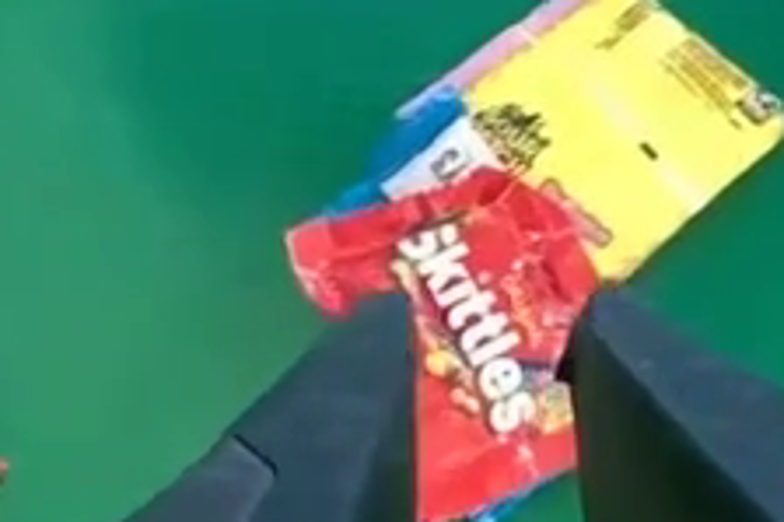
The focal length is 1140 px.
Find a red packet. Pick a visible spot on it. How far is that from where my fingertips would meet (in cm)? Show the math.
Where the fingertips would meet: pixel (509, 336), depth ≈ 10.9 cm
Red packet: pixel (474, 243), depth ≈ 29.0 cm
Ahead = object depth − fingertip depth = 29.0 − 10.9 = 18.1 cm
Right of the fingertips ≈ 0.8 cm
Down from the fingertips ≈ 0.7 cm
Straight-line distance = √(ahead² + right² + down²) = √(18.1² + 0.8² + 0.7²) = 18.1 cm
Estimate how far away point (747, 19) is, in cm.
33.5
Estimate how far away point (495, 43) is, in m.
0.336
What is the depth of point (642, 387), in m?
0.082
